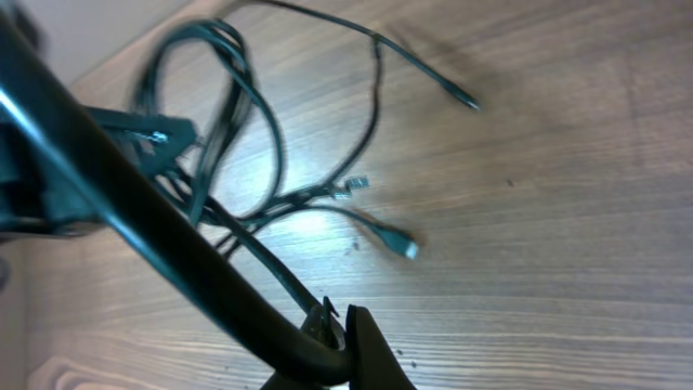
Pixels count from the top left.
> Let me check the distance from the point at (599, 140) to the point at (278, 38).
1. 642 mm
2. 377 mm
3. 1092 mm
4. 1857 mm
2
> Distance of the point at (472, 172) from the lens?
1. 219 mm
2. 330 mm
2
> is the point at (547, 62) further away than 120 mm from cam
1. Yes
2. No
1
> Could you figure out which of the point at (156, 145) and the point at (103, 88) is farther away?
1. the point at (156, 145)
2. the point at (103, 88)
2
